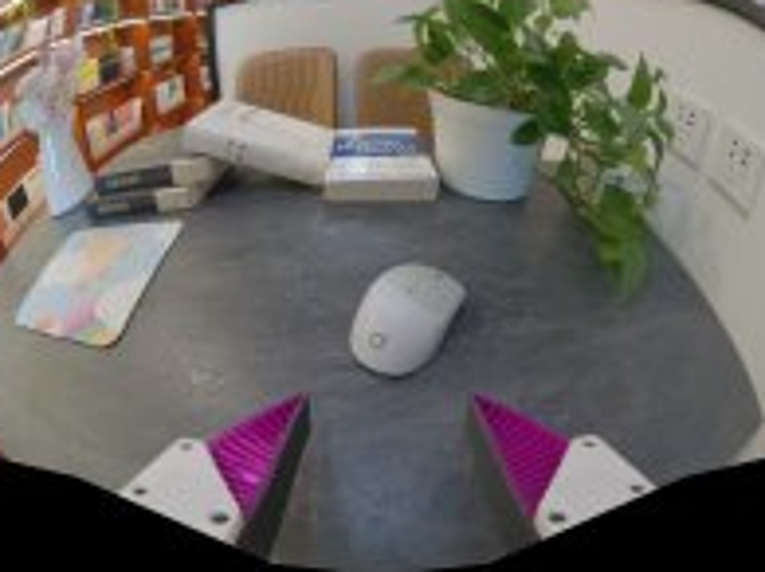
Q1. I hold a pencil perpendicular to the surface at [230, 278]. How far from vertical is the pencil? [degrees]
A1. 0 deg.

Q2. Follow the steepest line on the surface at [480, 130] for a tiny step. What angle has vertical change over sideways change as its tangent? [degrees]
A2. 75 deg.

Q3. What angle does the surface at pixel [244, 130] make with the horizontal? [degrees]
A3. 22 deg.

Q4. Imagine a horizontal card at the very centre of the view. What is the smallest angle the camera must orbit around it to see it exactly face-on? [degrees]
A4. 47 deg.

